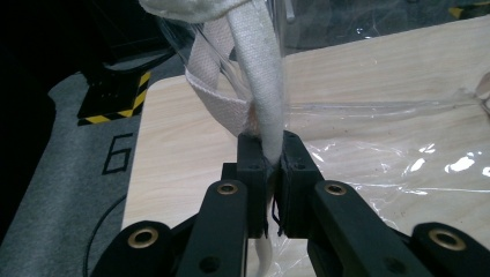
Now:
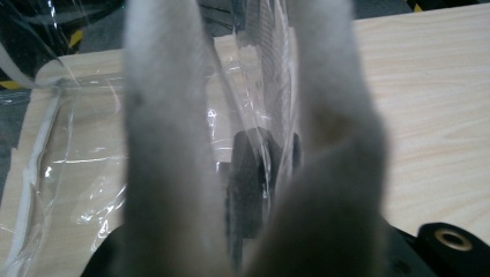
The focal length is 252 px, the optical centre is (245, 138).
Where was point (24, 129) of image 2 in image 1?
[140, 131]
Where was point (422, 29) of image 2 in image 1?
[471, 33]
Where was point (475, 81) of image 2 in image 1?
out of view
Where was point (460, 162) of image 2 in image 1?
out of view
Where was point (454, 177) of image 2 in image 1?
out of view
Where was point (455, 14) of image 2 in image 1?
out of view
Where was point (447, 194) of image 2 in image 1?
out of view
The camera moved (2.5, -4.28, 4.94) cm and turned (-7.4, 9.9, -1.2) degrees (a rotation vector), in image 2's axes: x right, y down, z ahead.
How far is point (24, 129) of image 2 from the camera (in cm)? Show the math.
Same point in image 1: (140, 131)
Lens distortion: small
Without the rotation = (140, 131) rotated by (7.4, -9.9, 1.2) degrees = (83, 93)
Disparity in x = 83 - 24 = 59 px
Pixels from centre = 83 - 245 = -162 px
Depth = (focal length * move right - pixels from centre * move ahead) / disparity = (252 * 2.5 - (-162) * 4.94) / 59 = (630 - (-800.28)) / 59 = 1430.28 / 59 = 24.2 cm
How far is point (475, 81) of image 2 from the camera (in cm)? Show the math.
Same point in image 1: out of view, so can't triangulate
Depth ≈ 26.1 cm
